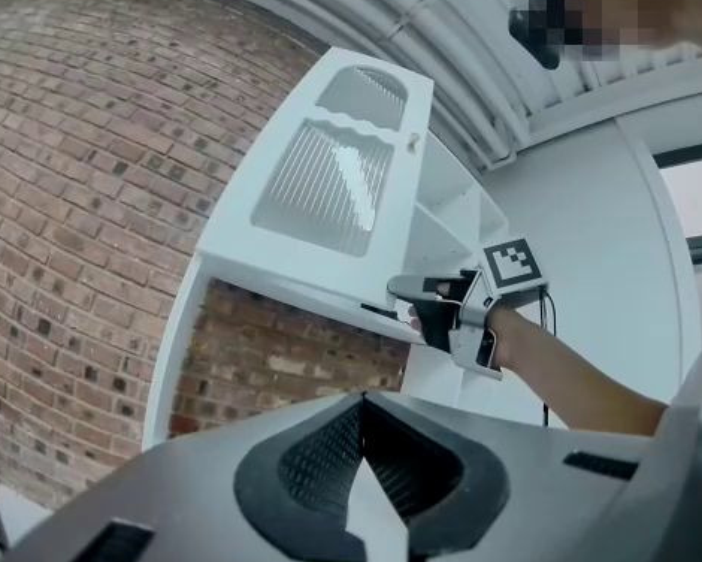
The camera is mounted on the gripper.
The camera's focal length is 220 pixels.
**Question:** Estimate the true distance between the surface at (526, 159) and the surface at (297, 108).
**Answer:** approximately 170.0 centimeters

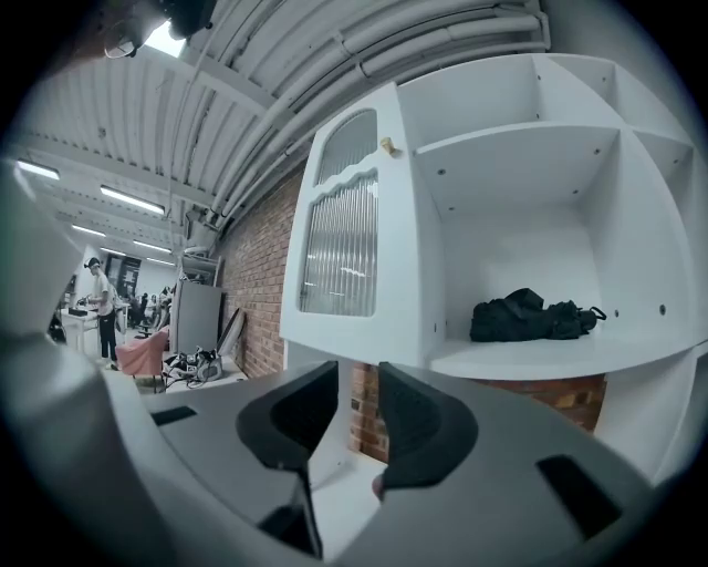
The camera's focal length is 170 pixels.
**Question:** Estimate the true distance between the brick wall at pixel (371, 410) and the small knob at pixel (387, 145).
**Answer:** approximately 73.7 centimeters

